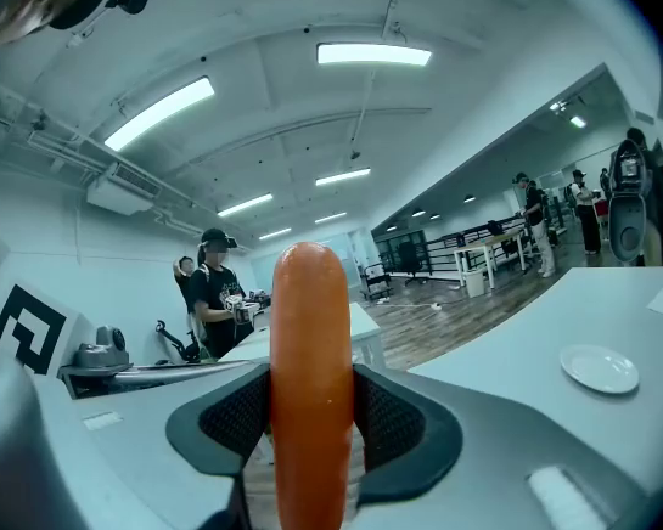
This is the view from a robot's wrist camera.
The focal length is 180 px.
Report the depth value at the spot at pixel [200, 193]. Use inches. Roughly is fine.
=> approx. 117 in
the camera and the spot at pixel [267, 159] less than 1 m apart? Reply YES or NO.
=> NO
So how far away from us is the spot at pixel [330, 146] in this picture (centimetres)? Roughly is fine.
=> approx. 321 cm
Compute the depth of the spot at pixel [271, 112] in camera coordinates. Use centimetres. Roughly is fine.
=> approx. 196 cm
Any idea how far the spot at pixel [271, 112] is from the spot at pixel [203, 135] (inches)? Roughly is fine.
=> approx. 38 in
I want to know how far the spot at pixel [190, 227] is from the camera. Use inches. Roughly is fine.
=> approx. 105 in
